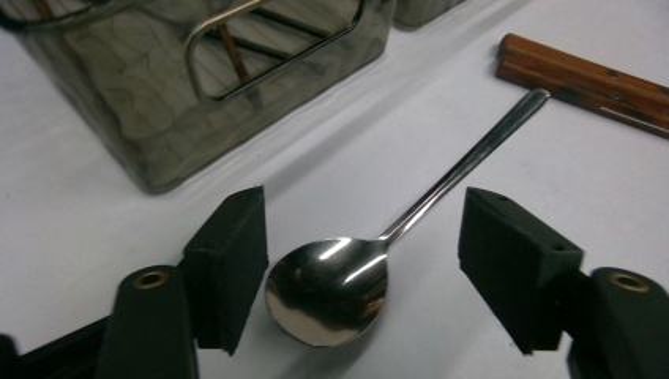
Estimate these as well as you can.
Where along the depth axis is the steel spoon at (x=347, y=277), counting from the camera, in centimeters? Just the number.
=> 9.6
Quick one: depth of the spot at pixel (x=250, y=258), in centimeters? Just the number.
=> 8.2
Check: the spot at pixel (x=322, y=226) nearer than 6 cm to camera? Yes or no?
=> no
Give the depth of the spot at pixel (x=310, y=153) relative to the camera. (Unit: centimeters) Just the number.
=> 15.6
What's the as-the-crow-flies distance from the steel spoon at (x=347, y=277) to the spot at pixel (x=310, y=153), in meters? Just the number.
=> 0.074
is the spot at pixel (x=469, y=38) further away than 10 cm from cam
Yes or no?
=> yes
